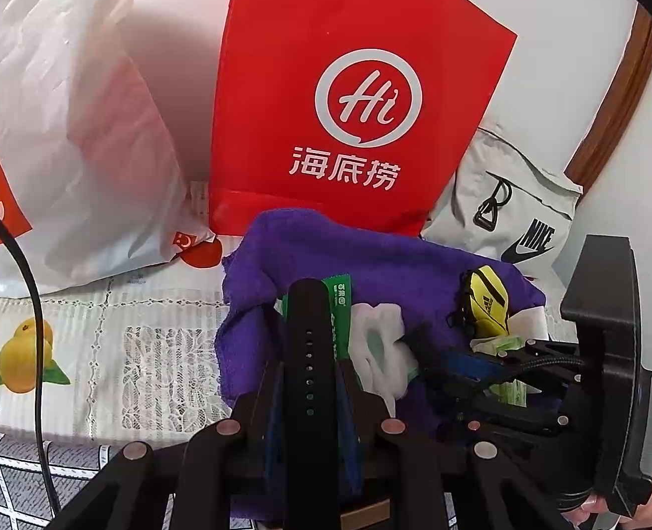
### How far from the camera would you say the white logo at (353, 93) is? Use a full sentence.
The scene depth at the white logo at (353, 93) is 0.202 meters.

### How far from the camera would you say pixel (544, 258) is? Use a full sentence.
The scene depth at pixel (544, 258) is 0.397 meters.

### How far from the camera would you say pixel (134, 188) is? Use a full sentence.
The scene depth at pixel (134, 188) is 0.170 meters.

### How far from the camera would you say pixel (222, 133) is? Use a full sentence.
The scene depth at pixel (222, 133) is 0.211 meters.

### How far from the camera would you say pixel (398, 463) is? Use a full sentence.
The scene depth at pixel (398, 463) is 0.060 meters.

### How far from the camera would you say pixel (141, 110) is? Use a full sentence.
The scene depth at pixel (141, 110) is 0.156 meters.

